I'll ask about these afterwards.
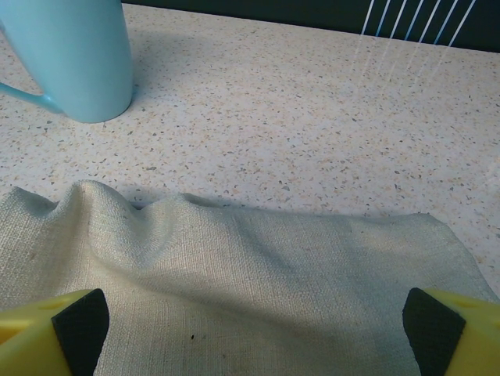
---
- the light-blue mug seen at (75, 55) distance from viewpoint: 213 millimeters
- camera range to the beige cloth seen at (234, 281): 158 millimeters
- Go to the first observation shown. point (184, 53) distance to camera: 342 millimeters
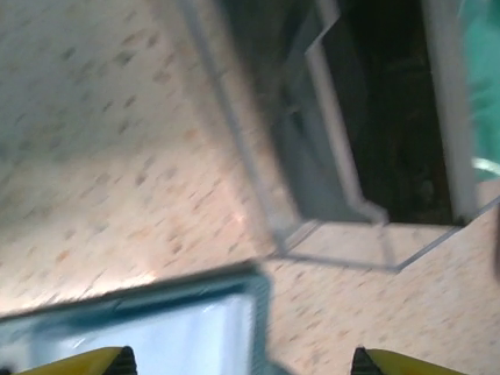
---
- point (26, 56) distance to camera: 111 millimeters
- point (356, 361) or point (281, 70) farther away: point (281, 70)
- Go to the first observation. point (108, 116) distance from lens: 259 millimeters
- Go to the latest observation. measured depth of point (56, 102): 117 millimeters
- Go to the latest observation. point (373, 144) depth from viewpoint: 130 millimeters
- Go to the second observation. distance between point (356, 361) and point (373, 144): 64 millimeters
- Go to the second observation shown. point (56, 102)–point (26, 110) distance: 8 millimeters
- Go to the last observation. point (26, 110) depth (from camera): 113 millimeters
